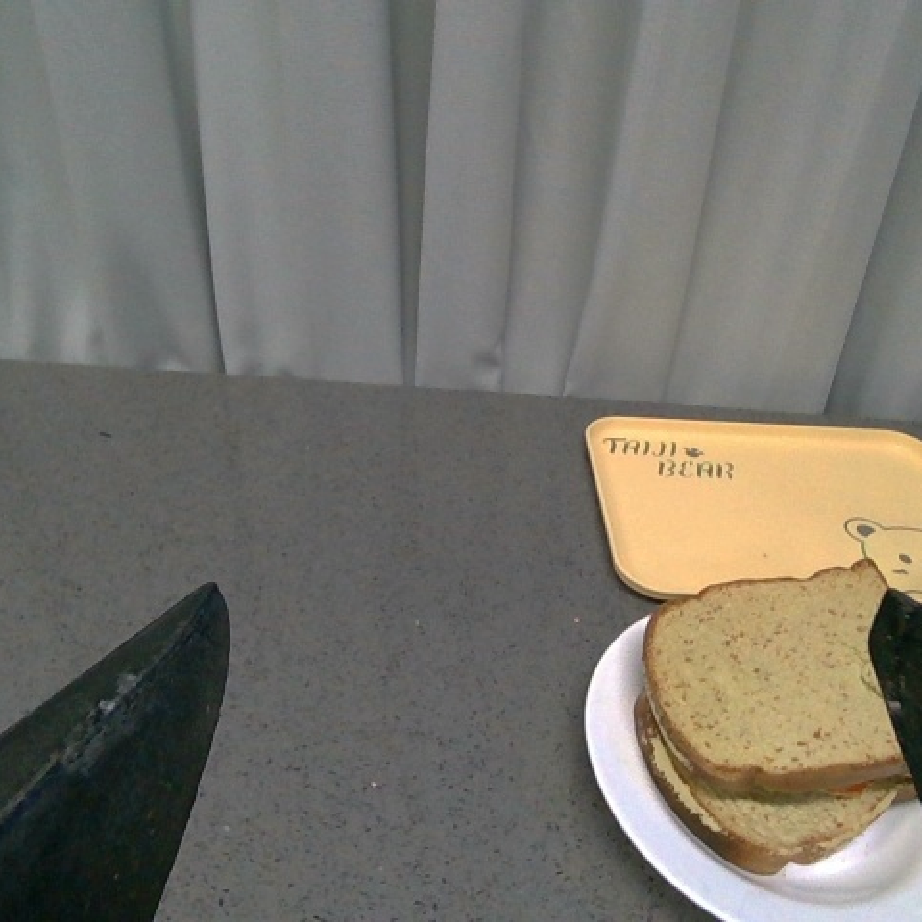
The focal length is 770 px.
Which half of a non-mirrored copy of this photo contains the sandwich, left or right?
Right.
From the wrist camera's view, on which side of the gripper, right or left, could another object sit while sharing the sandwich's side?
Right.
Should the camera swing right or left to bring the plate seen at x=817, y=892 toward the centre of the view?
Right.
